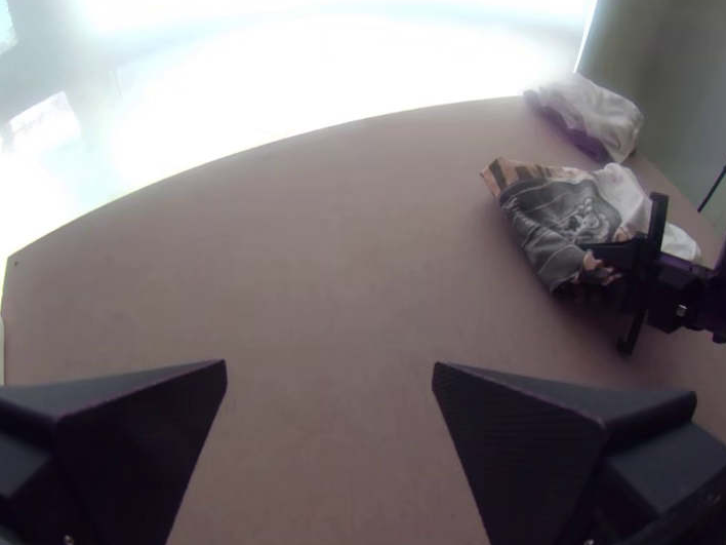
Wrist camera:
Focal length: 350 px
(1) Verify: point [476, 206] has smaller depth from the camera than point [417, 328]. (yes/no)
Solution: no
(2) Depth to point [396, 457], please. Reply in plain English.
Solution: The camera is 237 mm from point [396, 457].
(3) Find the distance between point [146, 72] and the camera. Reply in plain English.
Solution: It's about 387 mm away.
(4) Please estimate how far point [187, 237] lies from point [476, 206]. Reply in plain English.
Solution: Around 335 mm.
